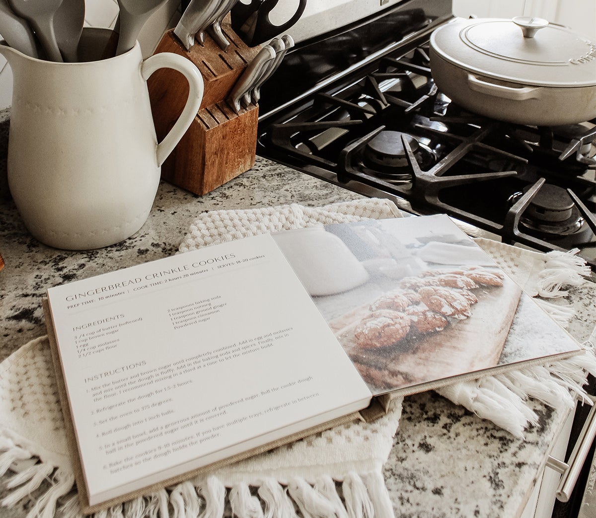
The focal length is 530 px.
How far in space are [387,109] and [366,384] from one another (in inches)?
25.6

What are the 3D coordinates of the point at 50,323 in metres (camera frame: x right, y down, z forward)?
(-0.21, 0.05, 0.44)

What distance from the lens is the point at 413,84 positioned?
3.43 ft

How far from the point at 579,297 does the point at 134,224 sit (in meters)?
0.48

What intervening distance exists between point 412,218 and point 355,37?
0.59m

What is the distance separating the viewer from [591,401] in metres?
0.42

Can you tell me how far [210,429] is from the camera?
14.1 inches

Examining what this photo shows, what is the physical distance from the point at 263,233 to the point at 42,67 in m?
0.25

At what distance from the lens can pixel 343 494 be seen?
0.36 m

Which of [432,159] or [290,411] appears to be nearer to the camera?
[290,411]

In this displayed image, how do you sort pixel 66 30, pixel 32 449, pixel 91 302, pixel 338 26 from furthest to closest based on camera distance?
pixel 338 26 > pixel 66 30 > pixel 91 302 > pixel 32 449

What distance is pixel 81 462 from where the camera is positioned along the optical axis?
338 millimetres

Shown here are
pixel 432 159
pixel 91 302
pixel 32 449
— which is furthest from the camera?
pixel 432 159

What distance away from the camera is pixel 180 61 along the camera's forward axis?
0.52 metres

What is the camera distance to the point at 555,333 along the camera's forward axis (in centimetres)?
46

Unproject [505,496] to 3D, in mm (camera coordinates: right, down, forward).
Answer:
(146, 167, 370)

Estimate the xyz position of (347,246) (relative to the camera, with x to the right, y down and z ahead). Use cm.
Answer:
(5, -1, 54)

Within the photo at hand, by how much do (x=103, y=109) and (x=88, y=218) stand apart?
11 cm

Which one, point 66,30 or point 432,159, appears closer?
point 66,30

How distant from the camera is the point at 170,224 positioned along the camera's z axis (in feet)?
2.06

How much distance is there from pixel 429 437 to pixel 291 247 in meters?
0.22

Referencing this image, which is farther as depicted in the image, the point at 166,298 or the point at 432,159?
the point at 432,159

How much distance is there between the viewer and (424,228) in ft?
1.88
